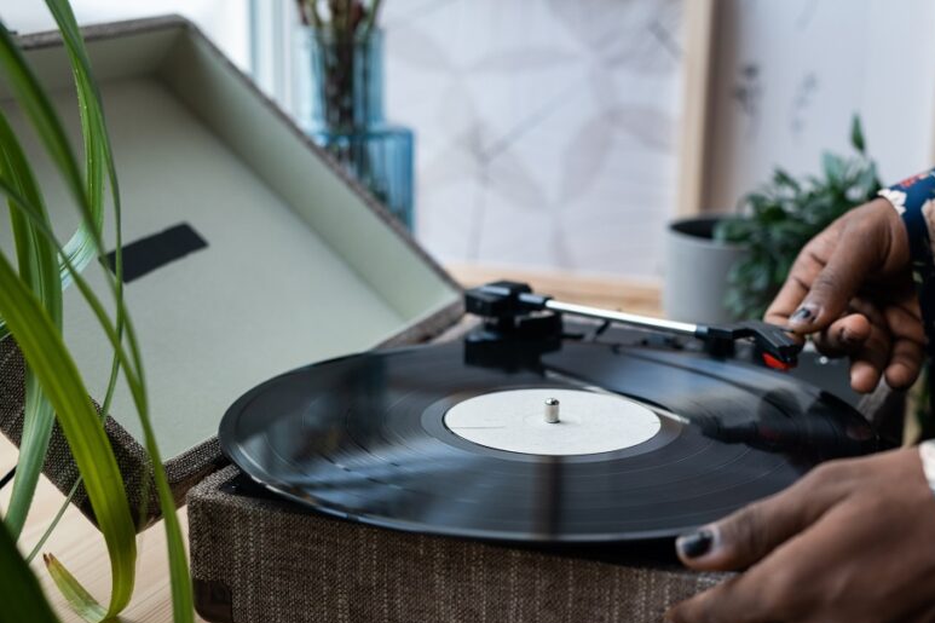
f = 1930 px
Q1. Give me a length estimate for the vinyl record.
(a) 28.5 cm (b) 133.9 cm (c) 13.2 cm (d) 61.8 cm
A1. a

Q2. So how far is the woven fabric case at column 439, row 598 from the blue glass vase at column 353, row 113?
(a) 65.9 cm (b) 244.7 cm (c) 126.9 cm (d) 471.5 cm
A2. a

